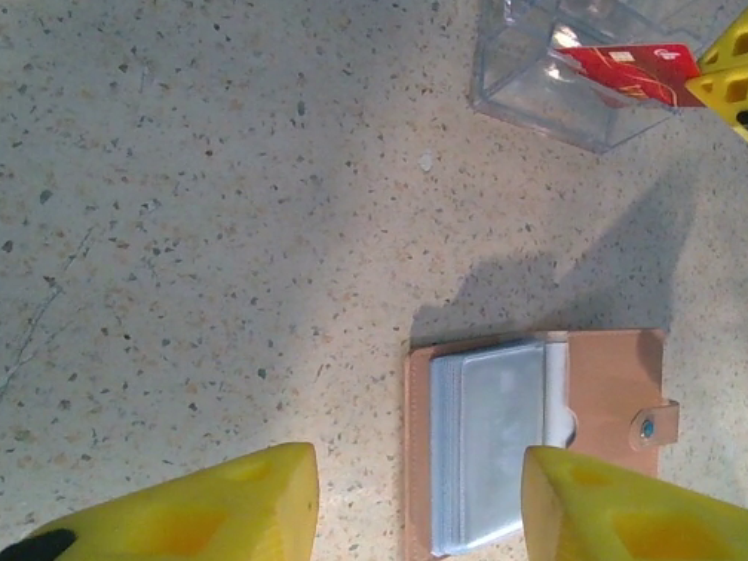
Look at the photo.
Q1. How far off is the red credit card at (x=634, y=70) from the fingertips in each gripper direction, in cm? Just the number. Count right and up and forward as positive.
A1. [9.4, 3.3, 19.9]

